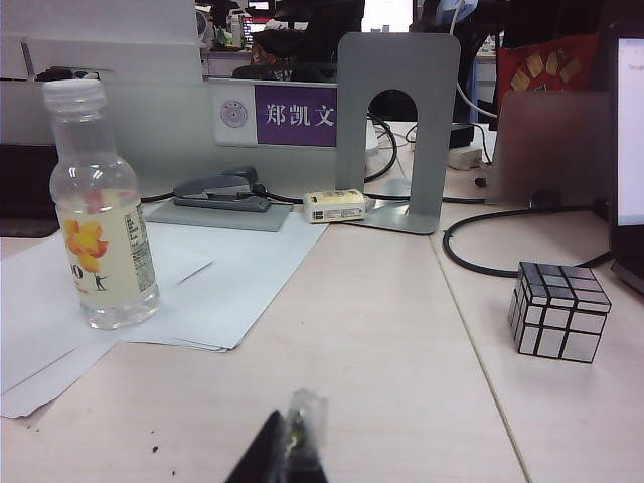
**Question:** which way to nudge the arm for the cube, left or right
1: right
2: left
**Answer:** 1

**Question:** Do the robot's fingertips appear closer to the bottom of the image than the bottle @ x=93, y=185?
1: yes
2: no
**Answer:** 1

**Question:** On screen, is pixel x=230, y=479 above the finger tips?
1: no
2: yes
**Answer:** 1

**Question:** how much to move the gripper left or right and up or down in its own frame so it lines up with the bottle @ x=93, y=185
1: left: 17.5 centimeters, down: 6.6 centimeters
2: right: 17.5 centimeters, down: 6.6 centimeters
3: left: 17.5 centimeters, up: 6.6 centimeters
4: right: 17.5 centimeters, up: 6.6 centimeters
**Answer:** 1

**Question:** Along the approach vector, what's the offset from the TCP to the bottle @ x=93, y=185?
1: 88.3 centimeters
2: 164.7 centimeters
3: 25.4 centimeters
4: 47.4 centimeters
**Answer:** 3

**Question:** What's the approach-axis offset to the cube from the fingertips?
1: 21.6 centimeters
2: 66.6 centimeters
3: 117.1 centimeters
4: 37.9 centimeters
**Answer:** 1

